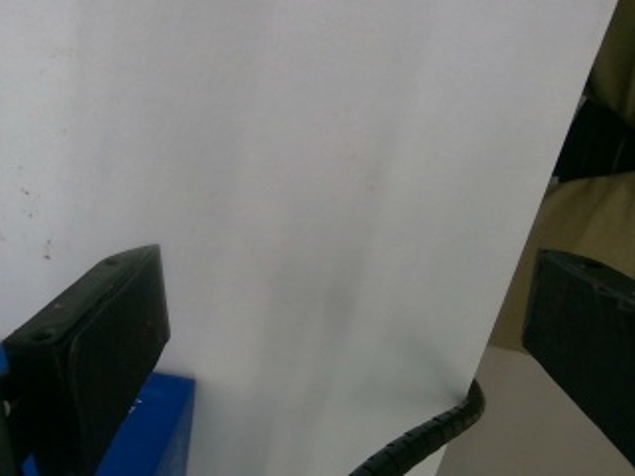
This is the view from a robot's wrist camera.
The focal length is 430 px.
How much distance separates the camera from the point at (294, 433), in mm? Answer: Around 235 millimeters
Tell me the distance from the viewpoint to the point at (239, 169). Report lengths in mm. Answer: Around 196 millimeters
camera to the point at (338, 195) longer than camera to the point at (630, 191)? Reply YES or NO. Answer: NO
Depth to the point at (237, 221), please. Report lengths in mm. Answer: Around 202 millimeters
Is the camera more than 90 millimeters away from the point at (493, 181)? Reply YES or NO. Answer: YES
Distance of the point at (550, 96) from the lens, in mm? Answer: Around 190 millimeters
